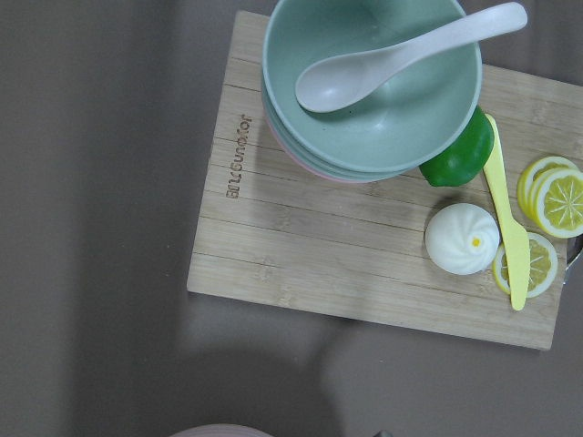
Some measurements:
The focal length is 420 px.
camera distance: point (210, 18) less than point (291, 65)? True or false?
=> False.
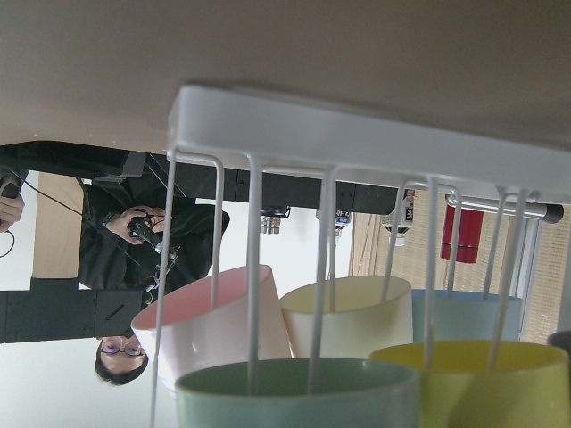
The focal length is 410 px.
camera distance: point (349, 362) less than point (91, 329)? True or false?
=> True.
